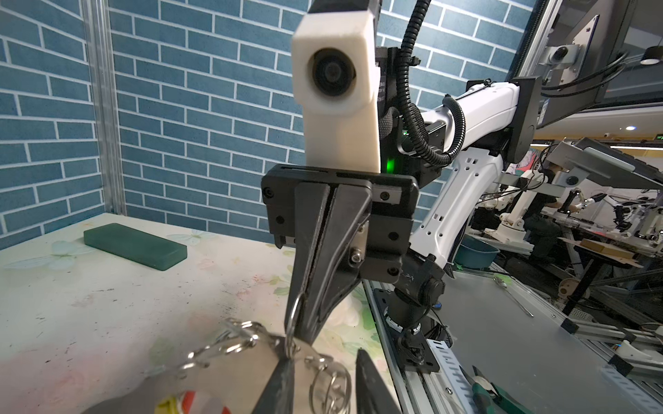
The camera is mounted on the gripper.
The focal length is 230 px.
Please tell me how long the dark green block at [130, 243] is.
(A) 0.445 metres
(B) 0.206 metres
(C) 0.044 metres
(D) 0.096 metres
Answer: (B)
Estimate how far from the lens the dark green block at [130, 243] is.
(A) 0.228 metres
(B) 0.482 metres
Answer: (B)
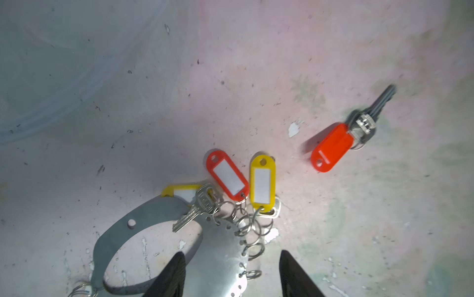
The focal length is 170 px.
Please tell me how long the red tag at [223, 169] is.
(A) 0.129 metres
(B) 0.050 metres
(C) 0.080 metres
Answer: (B)
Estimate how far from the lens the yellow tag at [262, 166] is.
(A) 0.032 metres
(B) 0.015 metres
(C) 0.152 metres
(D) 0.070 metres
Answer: (C)
